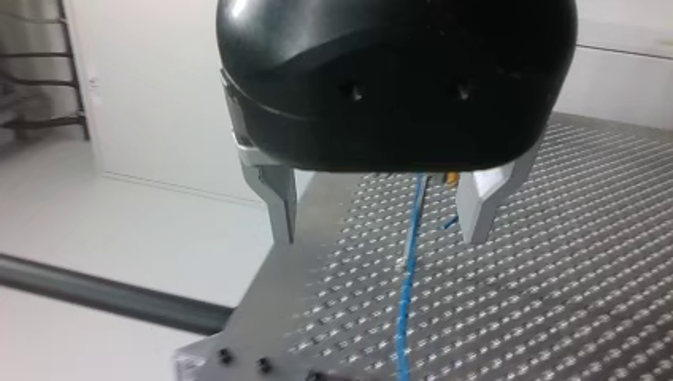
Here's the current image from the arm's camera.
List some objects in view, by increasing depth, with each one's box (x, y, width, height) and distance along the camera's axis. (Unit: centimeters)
black metal pipe: [0, 254, 233, 81]; 43.4 cm
white cabinet: [556, 0, 117, 130]; 126.0 cm
white cabinet: [68, 0, 191, 202]; 161.9 cm
black metal pipe: [57, 0, 33, 141]; 179.6 cm
black metal pipe: [0, 70, 78, 19]; 183.0 cm
black metal pipe: [0, 116, 84, 14]; 187.0 cm

